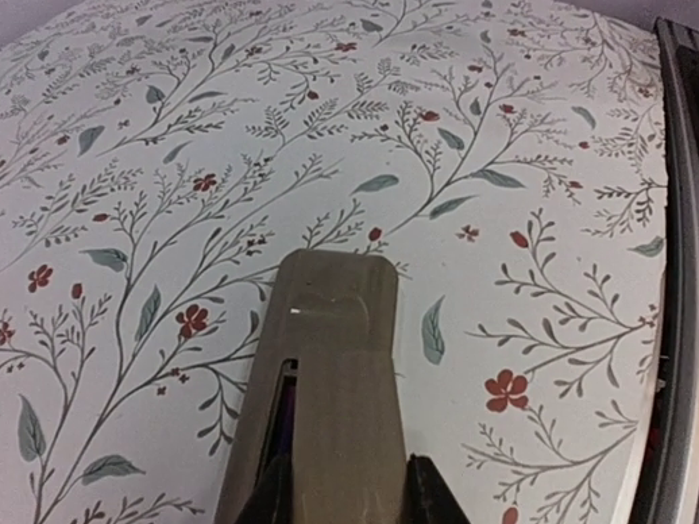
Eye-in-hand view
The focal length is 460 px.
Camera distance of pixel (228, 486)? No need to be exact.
I'd estimate 13 centimeters.
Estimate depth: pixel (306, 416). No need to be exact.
The camera is 10 centimeters from pixel (306, 416).
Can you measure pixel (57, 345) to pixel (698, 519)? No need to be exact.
It's about 28 centimeters.
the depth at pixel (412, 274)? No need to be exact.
About 20 centimeters from the camera.
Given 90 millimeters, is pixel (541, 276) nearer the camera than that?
No
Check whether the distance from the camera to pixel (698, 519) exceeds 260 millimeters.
No
